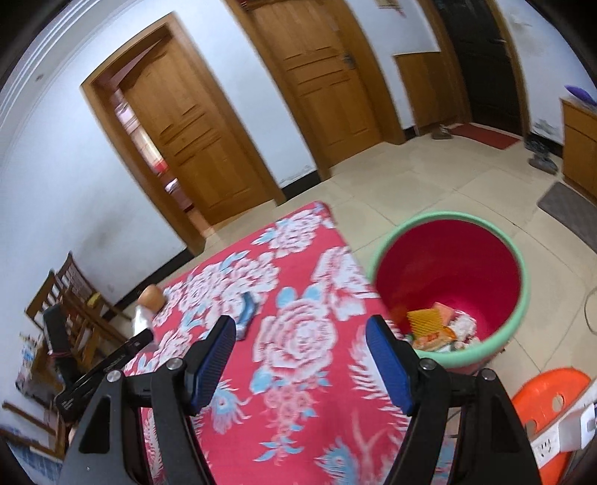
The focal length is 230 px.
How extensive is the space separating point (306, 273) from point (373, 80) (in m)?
2.160

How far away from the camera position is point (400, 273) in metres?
0.378

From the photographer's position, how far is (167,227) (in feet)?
5.726

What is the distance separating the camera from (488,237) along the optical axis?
0.262 metres

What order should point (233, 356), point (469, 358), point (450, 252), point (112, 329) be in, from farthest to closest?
point (112, 329)
point (450, 252)
point (233, 356)
point (469, 358)

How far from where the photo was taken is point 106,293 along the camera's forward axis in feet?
6.084

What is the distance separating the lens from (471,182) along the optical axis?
1.090 metres

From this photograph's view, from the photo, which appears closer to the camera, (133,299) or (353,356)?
(353,356)

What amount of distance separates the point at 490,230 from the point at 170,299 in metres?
0.666

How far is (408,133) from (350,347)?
2.341 m

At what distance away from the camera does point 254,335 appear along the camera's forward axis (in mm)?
304

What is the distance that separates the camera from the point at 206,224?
7.901 feet

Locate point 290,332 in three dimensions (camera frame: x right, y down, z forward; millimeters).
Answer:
(-11, 93, 284)

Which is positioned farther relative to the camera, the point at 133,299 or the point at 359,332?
the point at 133,299

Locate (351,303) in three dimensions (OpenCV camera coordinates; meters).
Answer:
(0.064, 0.055, 0.275)

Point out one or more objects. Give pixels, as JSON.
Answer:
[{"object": "bin", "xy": [518, 317]}]

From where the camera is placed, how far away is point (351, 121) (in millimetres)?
1895

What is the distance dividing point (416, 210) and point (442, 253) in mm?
931
